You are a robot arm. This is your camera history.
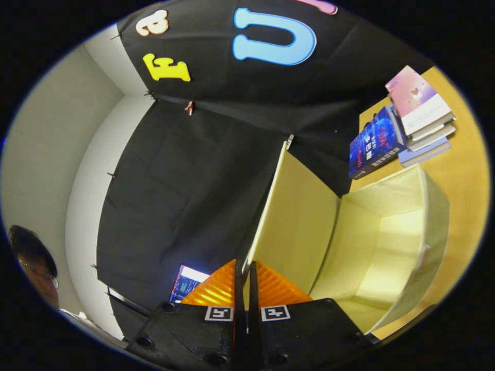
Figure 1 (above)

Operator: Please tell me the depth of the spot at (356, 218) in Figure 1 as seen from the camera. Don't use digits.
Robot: twenty-eight centimetres
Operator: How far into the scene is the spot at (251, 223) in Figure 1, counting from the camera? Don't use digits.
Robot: ninety centimetres
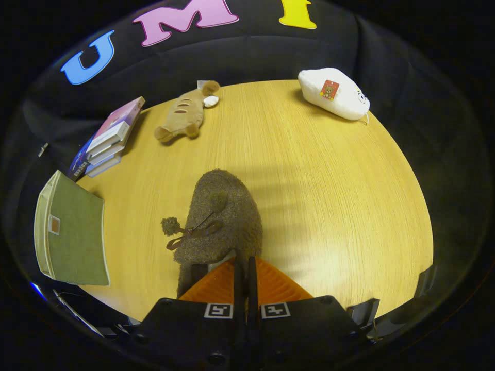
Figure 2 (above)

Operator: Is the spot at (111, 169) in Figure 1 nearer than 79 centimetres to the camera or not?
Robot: no
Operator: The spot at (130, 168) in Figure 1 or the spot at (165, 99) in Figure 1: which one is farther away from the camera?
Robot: the spot at (165, 99) in Figure 1
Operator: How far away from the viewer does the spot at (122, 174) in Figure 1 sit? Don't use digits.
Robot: ninety-five centimetres
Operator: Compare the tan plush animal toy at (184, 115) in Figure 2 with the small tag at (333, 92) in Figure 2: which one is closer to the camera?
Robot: the small tag
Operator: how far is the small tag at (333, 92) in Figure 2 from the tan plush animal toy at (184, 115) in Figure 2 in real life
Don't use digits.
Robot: thirty-four centimetres
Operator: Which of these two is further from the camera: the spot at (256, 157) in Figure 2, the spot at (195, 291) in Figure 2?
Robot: the spot at (256, 157) in Figure 2
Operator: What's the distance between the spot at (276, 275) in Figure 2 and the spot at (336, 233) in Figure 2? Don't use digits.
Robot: sixteen centimetres
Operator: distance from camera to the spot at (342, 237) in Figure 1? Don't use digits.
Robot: twenty-six centimetres
